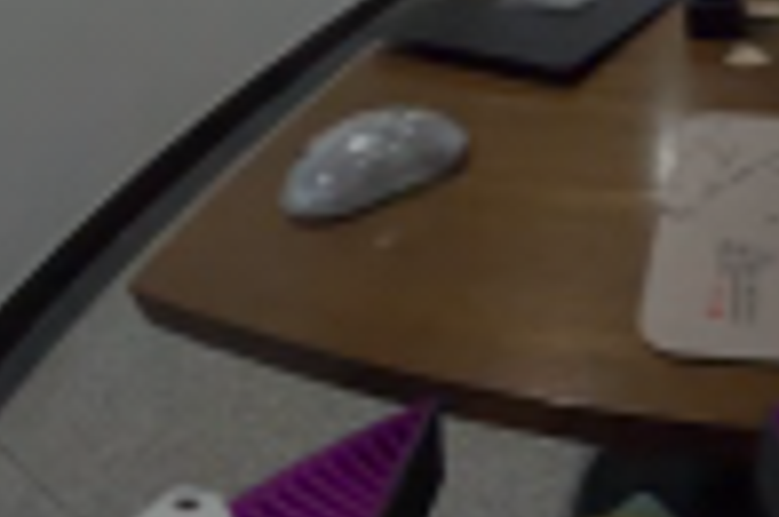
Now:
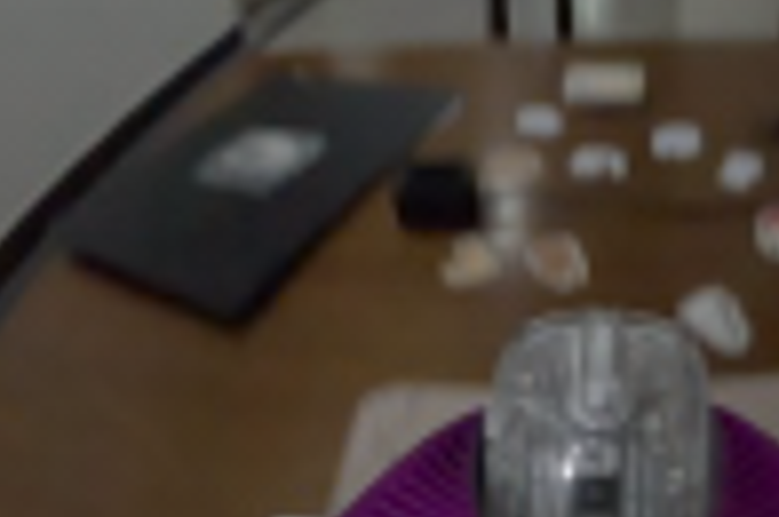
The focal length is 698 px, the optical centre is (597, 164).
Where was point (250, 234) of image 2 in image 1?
[568, 31]
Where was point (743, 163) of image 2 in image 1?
out of view
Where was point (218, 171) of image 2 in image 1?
out of view
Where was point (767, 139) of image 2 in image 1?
out of view
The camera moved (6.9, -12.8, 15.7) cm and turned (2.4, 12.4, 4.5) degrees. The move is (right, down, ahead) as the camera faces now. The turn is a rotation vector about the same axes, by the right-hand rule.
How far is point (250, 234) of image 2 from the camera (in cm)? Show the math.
Match in image 1: (568, 31)
Lens distortion: too large to triangulate
Estimated depth ≈ 41.8 cm
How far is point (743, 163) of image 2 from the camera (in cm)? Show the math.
Match in image 1: out of view, so can't triangulate
Estimated depth ≈ 50.5 cm
